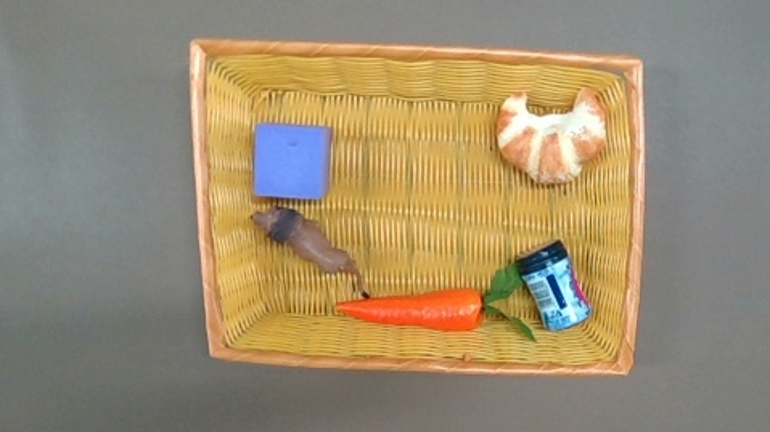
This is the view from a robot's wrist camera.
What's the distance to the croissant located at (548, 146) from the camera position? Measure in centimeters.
55.9cm, roughly.
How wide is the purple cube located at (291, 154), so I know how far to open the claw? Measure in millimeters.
Best guess: 64mm.
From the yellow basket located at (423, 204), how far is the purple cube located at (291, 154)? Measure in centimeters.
About 13.8cm.
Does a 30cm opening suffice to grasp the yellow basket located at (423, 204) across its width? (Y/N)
N
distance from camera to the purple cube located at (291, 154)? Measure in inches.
The purple cube located at (291, 154) sits about 21.4in away.
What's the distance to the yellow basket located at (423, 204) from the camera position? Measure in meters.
The yellow basket located at (423, 204) sits about 0.617m away.
